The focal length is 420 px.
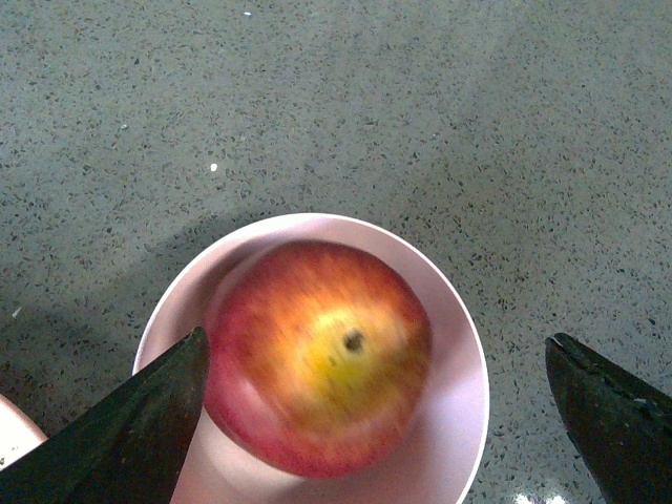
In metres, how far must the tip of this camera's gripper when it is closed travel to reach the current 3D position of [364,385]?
0.019

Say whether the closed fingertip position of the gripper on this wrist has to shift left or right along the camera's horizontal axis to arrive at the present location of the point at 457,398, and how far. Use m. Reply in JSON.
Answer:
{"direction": "right", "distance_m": 0.031}

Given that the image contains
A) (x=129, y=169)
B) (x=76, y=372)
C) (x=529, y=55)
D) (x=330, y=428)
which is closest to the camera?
(x=330, y=428)

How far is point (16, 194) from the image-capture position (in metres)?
0.184

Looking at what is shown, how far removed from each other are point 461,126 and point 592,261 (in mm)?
104

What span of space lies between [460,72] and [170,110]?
17.5 centimetres

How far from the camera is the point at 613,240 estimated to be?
0.231 meters

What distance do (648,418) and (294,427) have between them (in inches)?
3.06

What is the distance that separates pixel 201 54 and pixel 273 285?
0.174 meters

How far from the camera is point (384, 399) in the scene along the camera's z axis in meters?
0.117

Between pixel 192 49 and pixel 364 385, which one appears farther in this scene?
pixel 192 49

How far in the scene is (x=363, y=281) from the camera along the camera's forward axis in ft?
0.410

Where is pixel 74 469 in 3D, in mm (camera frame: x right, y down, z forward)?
(-38, 31, 60)

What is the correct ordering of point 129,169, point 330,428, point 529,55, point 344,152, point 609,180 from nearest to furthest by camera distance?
point 330,428 < point 129,169 < point 344,152 < point 609,180 < point 529,55

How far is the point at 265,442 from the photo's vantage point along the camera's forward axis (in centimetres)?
11.3

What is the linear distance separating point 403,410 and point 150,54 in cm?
22.4

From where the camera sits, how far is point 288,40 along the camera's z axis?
0.812 ft

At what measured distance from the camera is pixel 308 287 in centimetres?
12.1

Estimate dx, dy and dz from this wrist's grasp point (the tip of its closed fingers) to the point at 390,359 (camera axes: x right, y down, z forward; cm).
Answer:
(0.7, 0.7, 1.7)

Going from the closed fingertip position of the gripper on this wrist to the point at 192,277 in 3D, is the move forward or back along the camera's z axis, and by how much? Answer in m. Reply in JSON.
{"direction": "forward", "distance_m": 0.032}

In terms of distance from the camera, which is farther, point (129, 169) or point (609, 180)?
point (609, 180)

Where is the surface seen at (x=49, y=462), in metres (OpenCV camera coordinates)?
(-0.042, 0.030, 0.062)

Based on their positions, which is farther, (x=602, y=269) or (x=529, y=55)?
(x=529, y=55)

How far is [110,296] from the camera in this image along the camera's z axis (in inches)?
6.77

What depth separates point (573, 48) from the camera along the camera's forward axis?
29.3 cm

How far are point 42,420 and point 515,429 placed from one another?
0.613ft

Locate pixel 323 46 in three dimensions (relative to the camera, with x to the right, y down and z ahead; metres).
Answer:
(-0.007, -0.127, 0.250)
